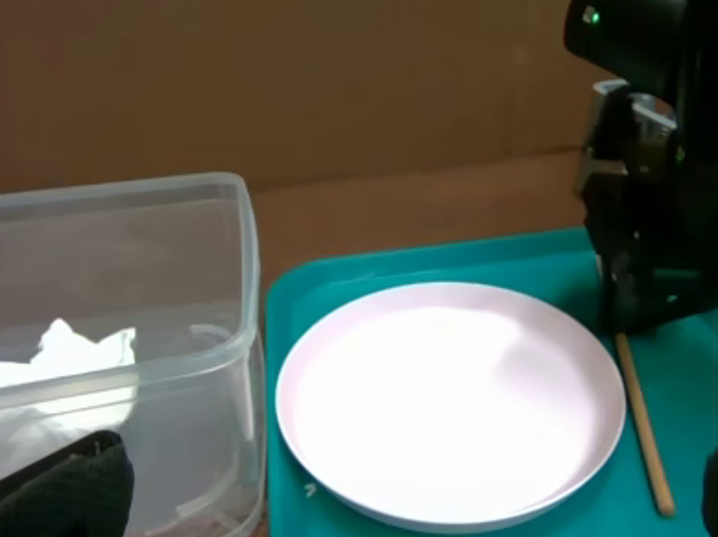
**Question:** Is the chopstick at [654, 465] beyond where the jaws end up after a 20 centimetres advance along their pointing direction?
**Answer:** no

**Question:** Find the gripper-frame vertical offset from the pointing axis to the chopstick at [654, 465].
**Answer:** 15.3 centimetres down

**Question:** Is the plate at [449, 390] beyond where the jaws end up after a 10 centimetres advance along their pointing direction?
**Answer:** yes

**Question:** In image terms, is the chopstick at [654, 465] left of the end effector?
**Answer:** no

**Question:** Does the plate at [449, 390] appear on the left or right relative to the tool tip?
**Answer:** right

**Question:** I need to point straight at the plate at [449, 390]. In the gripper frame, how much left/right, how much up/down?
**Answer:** 1.7 centimetres right, 15.0 centimetres down

